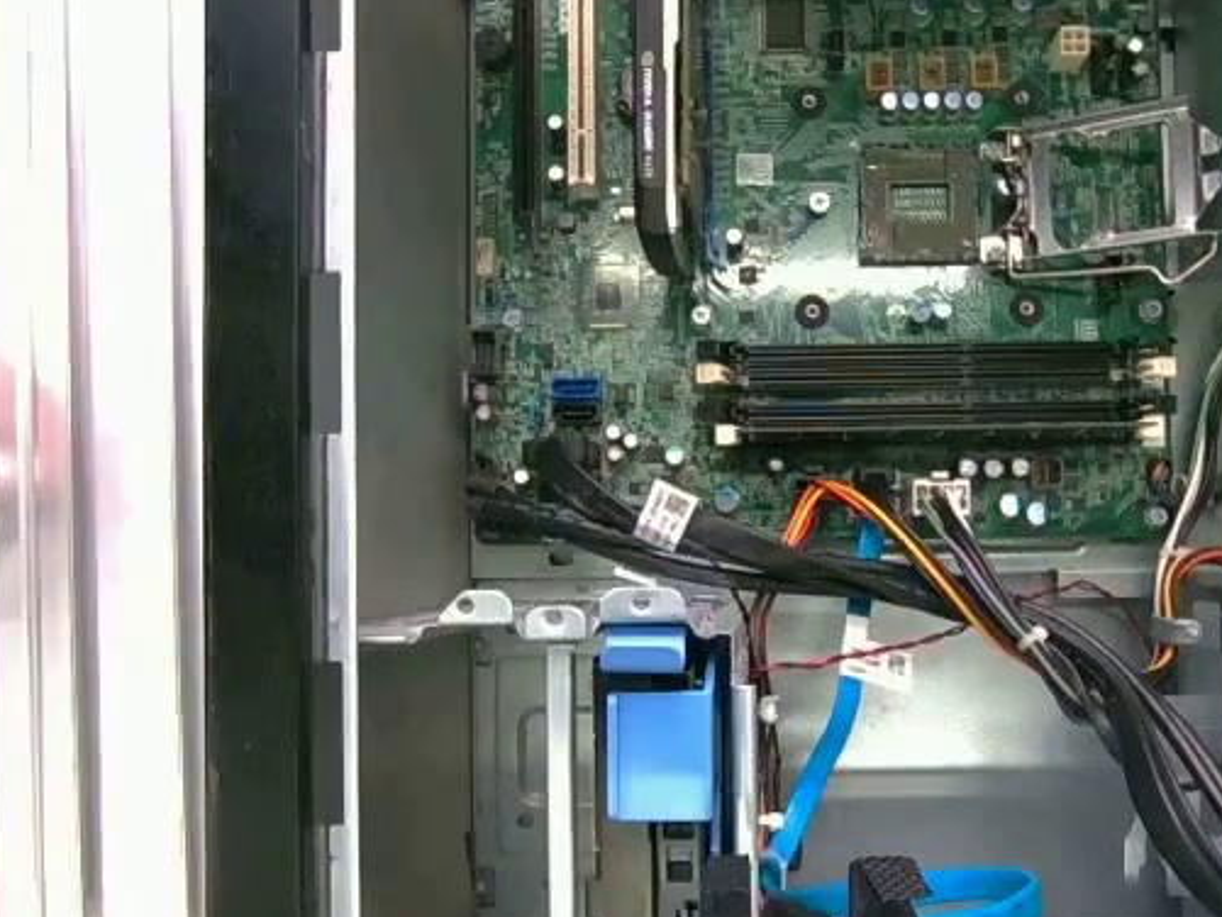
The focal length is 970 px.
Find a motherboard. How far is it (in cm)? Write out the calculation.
Pixel: (815, 191)
Opposite edges: (474, 226), (1174, 239)
Size in the image = sqrt((1174 - 474)^2 + (239 - 226)^2) = 700 px
Real size: about 24.0 cm
Depth = focal length * real size / size in the image = 970 * 24.0 / 700 = 33.3 cm
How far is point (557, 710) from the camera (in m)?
0.203
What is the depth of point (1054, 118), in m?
0.342
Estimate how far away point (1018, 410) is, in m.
0.328
